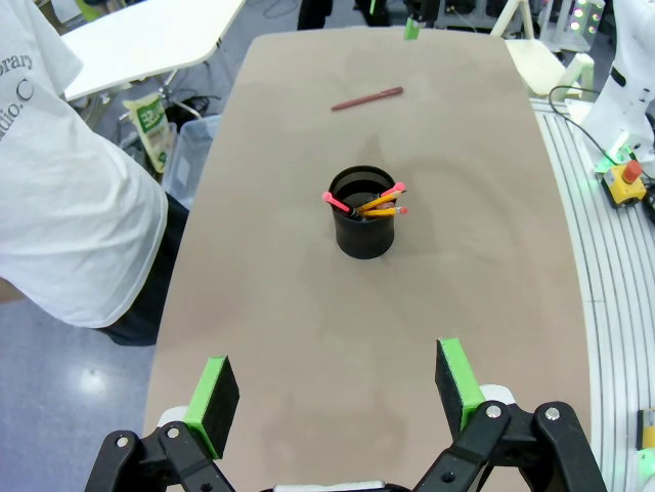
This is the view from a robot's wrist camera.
the camera and the yellow-orange pencil near x=381, y=201 more than 29 cm apart?
yes
20 cm: is the surface at x=61, y=151 farther than that from the camera?
yes
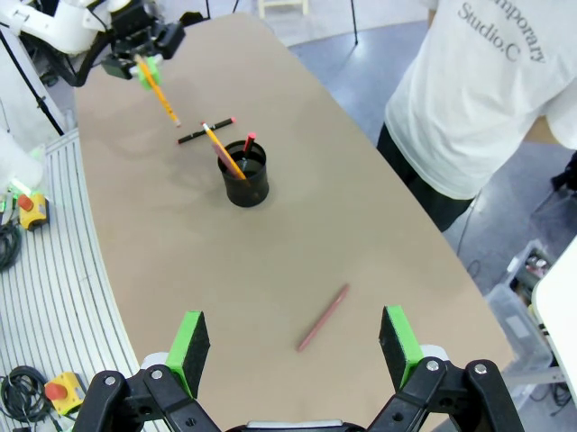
the camera and the brown table near x=162, y=244 more than 35 cm apart?
yes
32 cm: is the red-tipped pen near x=248, y=142 farther than that from the camera?
yes
